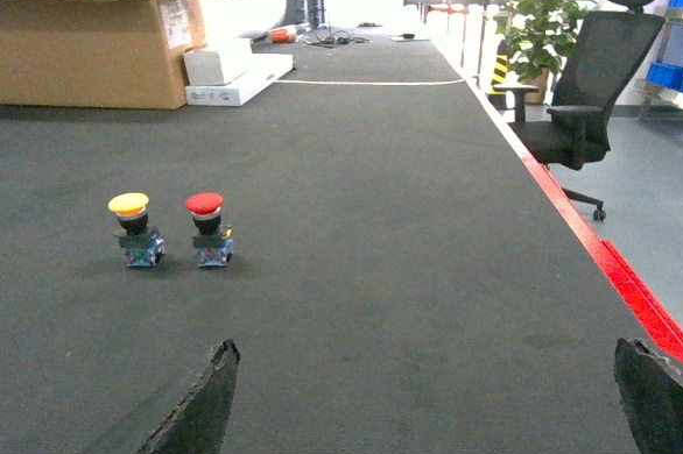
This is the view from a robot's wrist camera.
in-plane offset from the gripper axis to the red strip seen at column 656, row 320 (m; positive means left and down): [-0.256, 0.216]
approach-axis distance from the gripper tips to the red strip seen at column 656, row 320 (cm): 29.1
